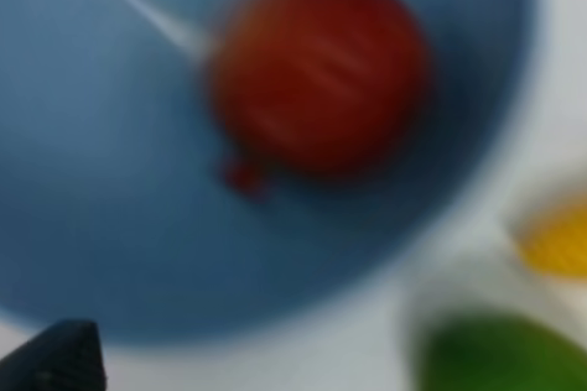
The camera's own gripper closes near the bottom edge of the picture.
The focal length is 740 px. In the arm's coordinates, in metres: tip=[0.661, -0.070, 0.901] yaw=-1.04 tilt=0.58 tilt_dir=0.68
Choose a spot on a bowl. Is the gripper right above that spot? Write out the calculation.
Bowl: at (79, 140)
Spot straight below the gripper: (432, 354)
Offset right in the picture ≈ -0.117 m
Offset up in the picture ≈ 0.071 m
Picture right, in the arm's axes = (cos(yaw), sin(yaw)) = (cos(-1.04), sin(-1.04)) = (0.506, -0.862)
Picture up, in the arm's axes = (-sin(yaw), cos(yaw)) = (0.862, 0.506)
Move = offset right · picture right + offset up · picture up = -0.117 · (0.506, -0.862) + 0.071 · (0.862, 0.506) = (0.002, 0.137) m
New position = tip + move = (0.661, -0.070) + (0.002, 0.137) = (0.663, 0.067) m
Length of the move = √(0.002² + 0.137²) = 0.137 m
Lined up (within 0.02 m)? 0.137 ≥ 0.02, so no
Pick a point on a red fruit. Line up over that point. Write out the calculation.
Red fruit: at (322, 67)
Spot straight below the gripper: (432, 354)
Offset right in the picture ≈ -0.030 m
Offset up in the picture ≈ 0.084 m
Picture right, in the arm's axes = (cos(yaw), sin(yaw)) = (cos(-1.04), sin(-1.04)) = (0.506, -0.862)
Picture up, in the arm's axes = (-sin(yaw), cos(yaw)) = (0.862, 0.506)
Move = offset right · picture right + offset up · picture up = -0.030 · (0.506, -0.862) + 0.084 · (0.862, 0.506) = (0.057, 0.068) m
New position = tip + move = (0.661, -0.070) + (0.057, 0.068) = (0.718, -0.002) m
Length of the move = √(0.057² + 0.068²) = 0.089 m
Already lined up (within 0.02 m)? 0.089 ≥ 0.02, so no
